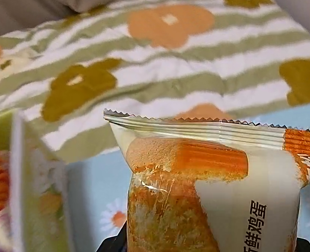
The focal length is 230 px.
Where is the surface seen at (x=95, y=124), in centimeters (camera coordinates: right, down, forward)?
(-15.2, -0.8, 57.6)

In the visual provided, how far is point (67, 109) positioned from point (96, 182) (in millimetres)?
403

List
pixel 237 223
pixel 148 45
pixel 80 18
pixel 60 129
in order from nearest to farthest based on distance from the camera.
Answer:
pixel 237 223 < pixel 60 129 < pixel 148 45 < pixel 80 18

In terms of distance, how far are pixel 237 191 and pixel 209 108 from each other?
1.652 feet

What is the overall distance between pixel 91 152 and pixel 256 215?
50.7 centimetres

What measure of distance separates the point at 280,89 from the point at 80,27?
797 mm

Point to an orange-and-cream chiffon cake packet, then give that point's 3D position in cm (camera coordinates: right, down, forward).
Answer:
(207, 229), at (1.5, 3.1, 6.3)

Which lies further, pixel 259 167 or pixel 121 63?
pixel 121 63

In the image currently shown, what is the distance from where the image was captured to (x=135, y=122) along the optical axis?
104 mm

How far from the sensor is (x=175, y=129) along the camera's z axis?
9.5cm

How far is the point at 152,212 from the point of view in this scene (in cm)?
6.7

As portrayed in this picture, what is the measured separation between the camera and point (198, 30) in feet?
2.362

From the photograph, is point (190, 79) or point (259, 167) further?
point (190, 79)

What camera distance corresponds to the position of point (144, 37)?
74.8cm

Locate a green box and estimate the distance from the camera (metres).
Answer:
[18,168], 0.182 metres

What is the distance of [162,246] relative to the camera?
0.065 metres

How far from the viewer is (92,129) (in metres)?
0.568

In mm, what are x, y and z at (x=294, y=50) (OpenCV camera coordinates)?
(417, -256, 606)

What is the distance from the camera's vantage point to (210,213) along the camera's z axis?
2.50 inches
